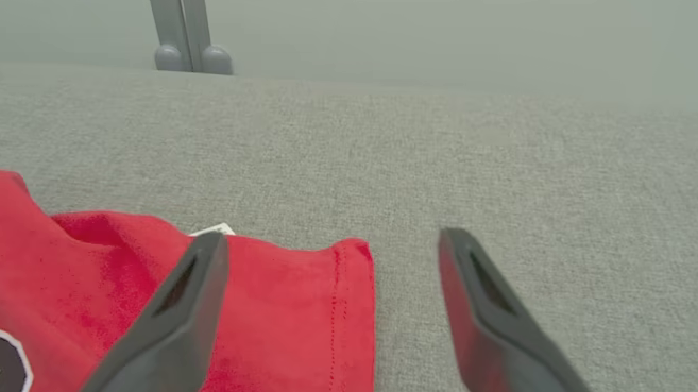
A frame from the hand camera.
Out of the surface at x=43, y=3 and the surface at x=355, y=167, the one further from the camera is the surface at x=43, y=3.
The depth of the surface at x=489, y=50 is 67.9 centimetres.
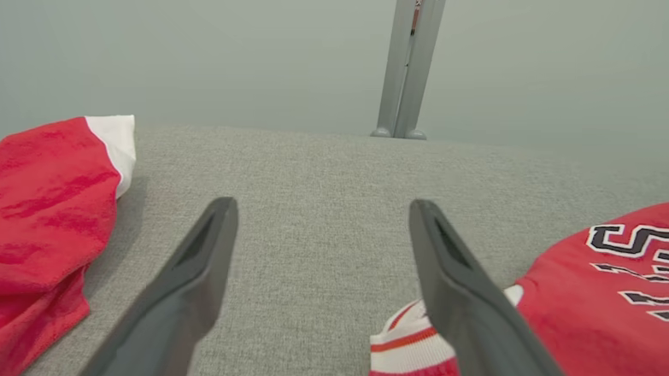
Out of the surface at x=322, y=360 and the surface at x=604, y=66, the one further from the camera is the surface at x=604, y=66.
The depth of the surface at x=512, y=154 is 43.3 centimetres.
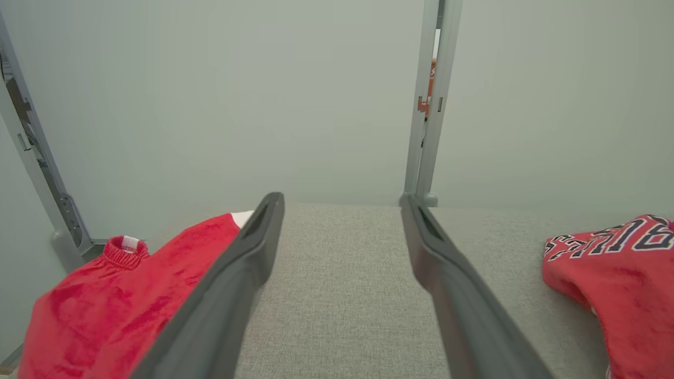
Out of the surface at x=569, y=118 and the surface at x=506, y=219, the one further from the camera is the surface at x=569, y=118.
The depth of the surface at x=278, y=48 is 63.1 centimetres.
